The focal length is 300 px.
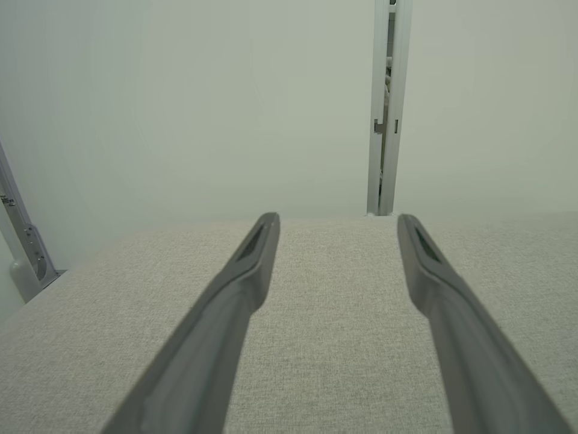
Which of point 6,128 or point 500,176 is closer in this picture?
point 500,176

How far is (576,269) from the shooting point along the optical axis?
0.321 meters

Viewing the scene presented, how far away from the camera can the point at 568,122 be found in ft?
2.199

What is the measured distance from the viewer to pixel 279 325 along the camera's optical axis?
0.299m

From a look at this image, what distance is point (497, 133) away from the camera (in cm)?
70.2

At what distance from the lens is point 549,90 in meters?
0.644

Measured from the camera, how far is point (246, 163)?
2.625ft

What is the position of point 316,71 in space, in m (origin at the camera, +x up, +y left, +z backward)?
(0.349, -0.067, -0.686)

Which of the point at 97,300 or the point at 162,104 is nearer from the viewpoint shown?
the point at 97,300

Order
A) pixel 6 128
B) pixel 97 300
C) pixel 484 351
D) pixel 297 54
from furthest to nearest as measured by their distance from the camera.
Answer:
1. pixel 6 128
2. pixel 297 54
3. pixel 97 300
4. pixel 484 351

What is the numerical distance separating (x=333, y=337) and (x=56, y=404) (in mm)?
235

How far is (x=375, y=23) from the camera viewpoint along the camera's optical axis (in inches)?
24.76

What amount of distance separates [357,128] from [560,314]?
0.583 metres

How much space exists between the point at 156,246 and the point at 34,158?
636mm

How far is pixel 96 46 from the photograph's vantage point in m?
0.707

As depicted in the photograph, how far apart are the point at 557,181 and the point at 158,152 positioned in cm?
111.6

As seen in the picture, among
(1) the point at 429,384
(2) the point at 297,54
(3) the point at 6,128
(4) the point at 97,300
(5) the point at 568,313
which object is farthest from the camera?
(3) the point at 6,128

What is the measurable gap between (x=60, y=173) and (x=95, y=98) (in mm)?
246

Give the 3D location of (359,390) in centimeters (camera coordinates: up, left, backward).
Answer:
(-13.9, -5.6, -23.2)

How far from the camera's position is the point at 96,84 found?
2.442 feet

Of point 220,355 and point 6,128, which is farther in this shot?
point 6,128

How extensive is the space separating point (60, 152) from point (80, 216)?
7.32 inches

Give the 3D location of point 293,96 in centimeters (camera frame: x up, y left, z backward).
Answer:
(29.8, -1.2, -71.5)
